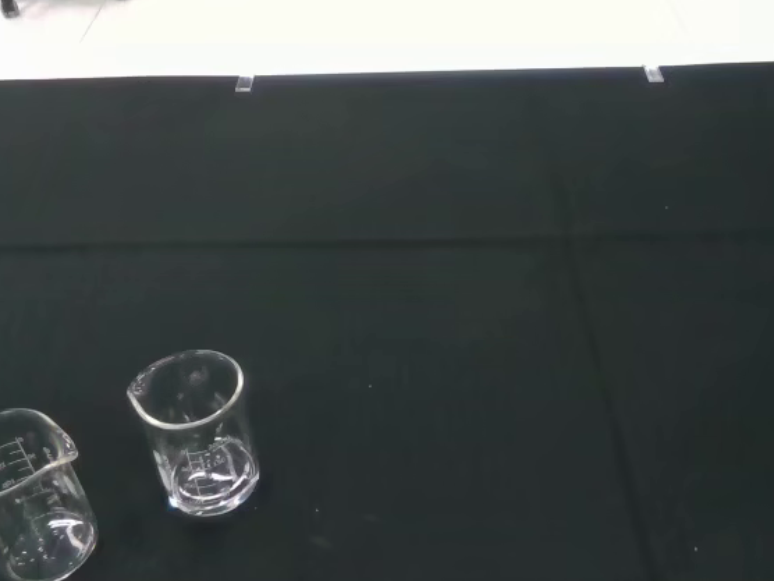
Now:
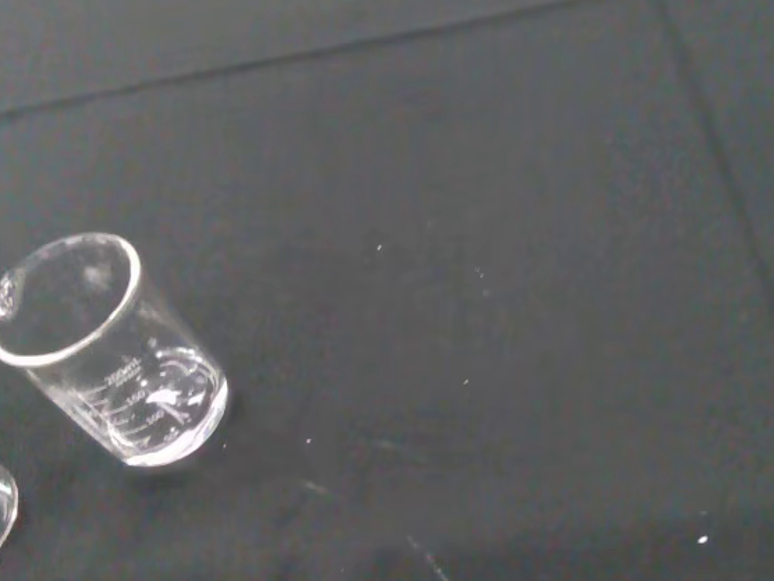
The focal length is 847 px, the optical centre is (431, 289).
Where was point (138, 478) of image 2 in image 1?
[191, 523]
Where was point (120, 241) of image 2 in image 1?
[230, 360]
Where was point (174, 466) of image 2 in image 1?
[218, 518]
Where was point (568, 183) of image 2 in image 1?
[502, 360]
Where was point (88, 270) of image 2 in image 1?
[194, 374]
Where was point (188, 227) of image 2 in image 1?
[227, 352]
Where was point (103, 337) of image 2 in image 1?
[218, 418]
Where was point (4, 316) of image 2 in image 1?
[140, 397]
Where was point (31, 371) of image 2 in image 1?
[165, 434]
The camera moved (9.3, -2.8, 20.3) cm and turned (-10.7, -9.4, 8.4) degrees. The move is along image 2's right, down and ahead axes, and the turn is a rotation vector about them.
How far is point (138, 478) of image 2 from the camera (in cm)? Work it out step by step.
Same point in image 1: (191, 523)
Lens distortion: small
Without the rotation = (191, 523) rotated by (10.7, 9.4, -8.4) degrees = (364, 376)
Parallax in x = 364 − 138 = 226 px
Pixels from centre = 364 − 431 = -67 px
Depth = (focal length × move right − pixels from centre × move ahead) ÷ parallax = (847 × 9.3 − (-67) × 20.3) ÷ 226 = (7877.1 − (-1360.1)) ÷ 226 = 9237.2 ÷ 226 = 40.9 cm
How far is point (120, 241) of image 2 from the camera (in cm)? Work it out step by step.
Same point in image 1: (230, 360)
Lens distortion: small
Without the rotation = (230, 360) rotated by (10.7, 9.4, -8.4) degrees = (373, 220)
Parallax in x = 373 − 120 = 253 px
Pixels from centre = 373 − 431 = -58 px
Depth = (focal length × move right − pixels from centre × move ahead) ÷ parallax = (847 × 9.3 − (-58) × 20.3) ÷ 253 = (7877.1 − (-1177.4)) ÷ 253 = 9054.5 ÷ 253 = 35.8 cm
